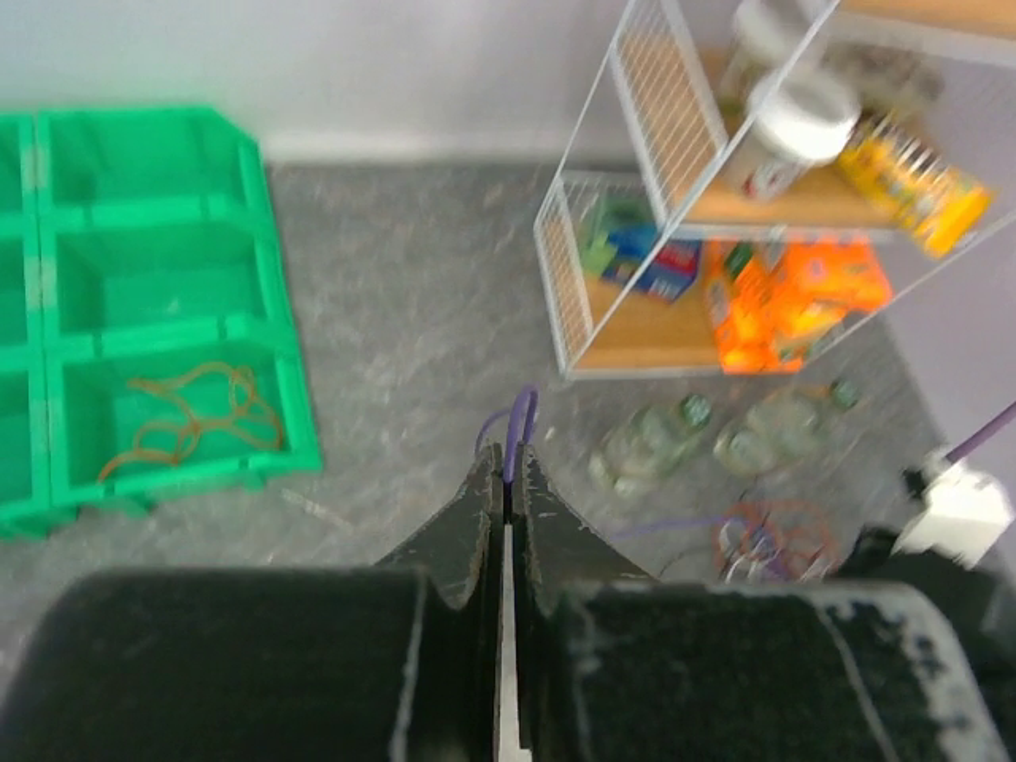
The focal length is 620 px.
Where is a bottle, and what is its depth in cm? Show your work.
Position in the image: (640, 453)
Endpoints: (633, 416), (674, 471)
Size in pixels = √((674 - 633)² + (471 - 416)²) = 69 px
Real size ≈ 5.8 cm
Depth = focal length × real size / size in pixels = 620 × 5.8 / 69 = 52.1 cm
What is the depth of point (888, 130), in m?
0.478
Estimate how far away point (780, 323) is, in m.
0.644
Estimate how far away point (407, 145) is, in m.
0.722
